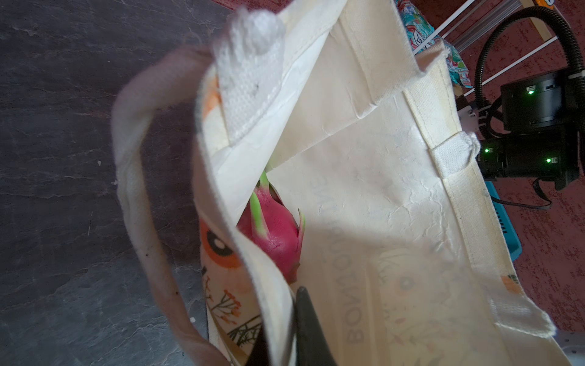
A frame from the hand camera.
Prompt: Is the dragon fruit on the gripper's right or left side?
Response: Left, judging by the image.

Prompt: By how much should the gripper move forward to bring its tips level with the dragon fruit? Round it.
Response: Around 0.13 m to go.

